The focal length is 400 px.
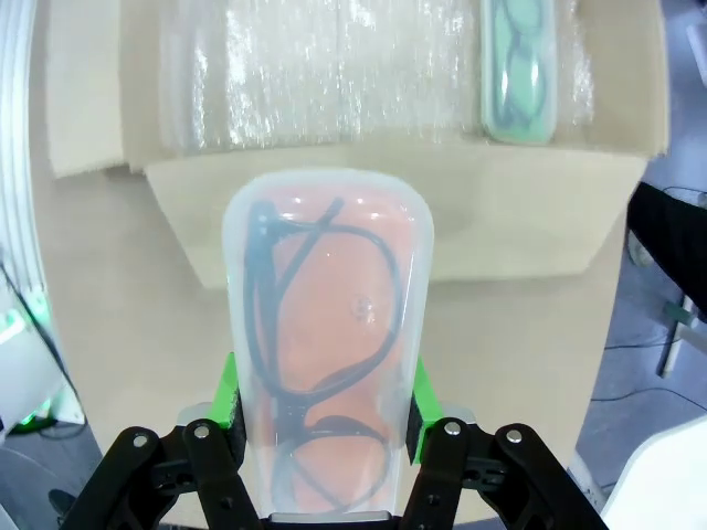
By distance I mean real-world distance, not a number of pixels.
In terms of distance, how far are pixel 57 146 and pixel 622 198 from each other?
1.418 ft

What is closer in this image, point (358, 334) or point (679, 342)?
point (358, 334)

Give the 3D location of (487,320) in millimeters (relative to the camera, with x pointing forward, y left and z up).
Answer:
(360, -125, -45)

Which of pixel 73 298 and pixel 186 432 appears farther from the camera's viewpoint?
pixel 73 298

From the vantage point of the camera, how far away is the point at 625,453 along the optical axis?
1.607m

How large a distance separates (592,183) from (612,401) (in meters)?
1.731

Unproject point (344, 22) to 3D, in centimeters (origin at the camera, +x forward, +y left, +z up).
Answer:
(27.1, 0.8, 19.5)

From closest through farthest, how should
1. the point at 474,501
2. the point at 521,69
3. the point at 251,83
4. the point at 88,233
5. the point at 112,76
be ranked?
the point at 112,76 → the point at 521,69 → the point at 251,83 → the point at 88,233 → the point at 474,501

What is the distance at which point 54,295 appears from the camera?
0.344 meters

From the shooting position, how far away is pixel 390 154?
0.719 ft

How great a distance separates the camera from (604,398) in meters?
1.475

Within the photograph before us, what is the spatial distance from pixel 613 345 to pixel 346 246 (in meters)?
1.695

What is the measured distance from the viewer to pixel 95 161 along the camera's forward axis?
0.715ft

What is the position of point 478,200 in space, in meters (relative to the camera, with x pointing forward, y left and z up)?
(0.248, -0.081, 0.046)

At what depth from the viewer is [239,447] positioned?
113 mm

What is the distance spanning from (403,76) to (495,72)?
2.80 inches

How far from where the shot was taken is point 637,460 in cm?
45.8

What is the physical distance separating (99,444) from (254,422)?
44.4 centimetres

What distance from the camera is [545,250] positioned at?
0.295 metres

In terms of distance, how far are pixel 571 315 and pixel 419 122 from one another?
9.58 inches

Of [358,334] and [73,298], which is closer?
[358,334]

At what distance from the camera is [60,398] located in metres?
0.535

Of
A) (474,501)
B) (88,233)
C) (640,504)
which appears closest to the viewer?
(88,233)
